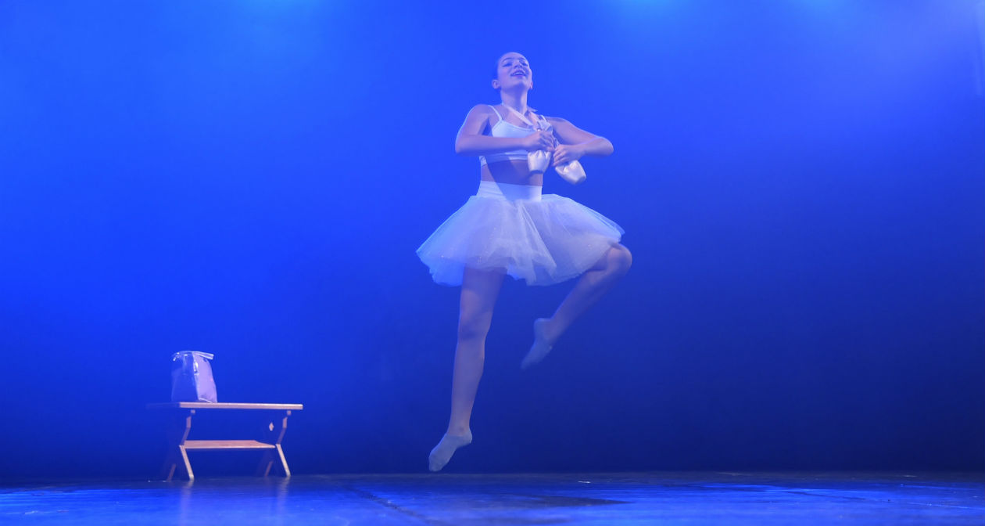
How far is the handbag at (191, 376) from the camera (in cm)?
361.1
